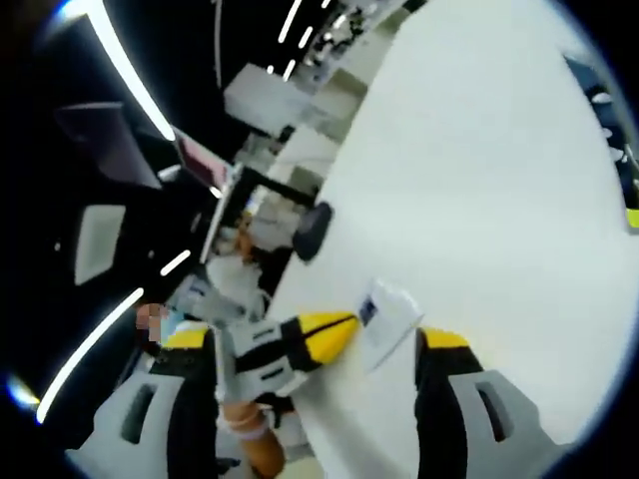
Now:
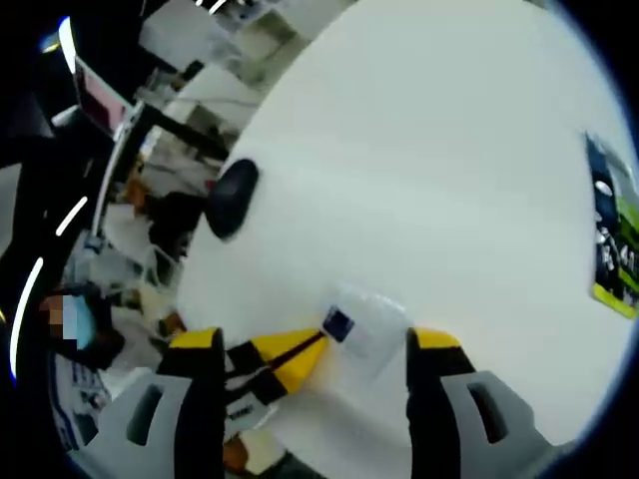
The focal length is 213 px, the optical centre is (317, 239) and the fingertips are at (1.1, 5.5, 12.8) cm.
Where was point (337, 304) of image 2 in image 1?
[371, 295]
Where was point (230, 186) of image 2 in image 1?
[309, 222]
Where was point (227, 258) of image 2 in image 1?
[307, 277]
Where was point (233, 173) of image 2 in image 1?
[311, 212]
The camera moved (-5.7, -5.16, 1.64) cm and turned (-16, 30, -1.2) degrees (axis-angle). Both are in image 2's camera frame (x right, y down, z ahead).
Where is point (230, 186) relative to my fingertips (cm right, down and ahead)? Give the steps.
Match in image 1: (309, 222)
Lens distortion: too large to triangulate
Depth by eye ≈ 25.6 cm
Right of the camera ≈ -11.4 cm
Down from the camera ≈ -7.0 cm
From the fingertips = (right, down, depth) - fingertips = (-11.4, -7.0, 25.6) - (1.1, 5.5, 12.8) = (-12.5, -12.5, 12.8) cm
Would closing now pinch that exact spot? no
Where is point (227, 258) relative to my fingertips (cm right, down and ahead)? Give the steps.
Match in image 1: (307, 277)
Lens distortion: too large to triangulate
Depth by eye ≈ 25.2 cm
Right of the camera ≈ -11.4 cm
Down from the camera ≈ 2.5 cm
From the fingertips = (right, down, depth) - fingertips = (-11.4, 2.5, 25.2) - (1.1, 5.5, 12.8) = (-12.5, -3.0, 12.4) cm
Would closing now pinch that exact spot? no
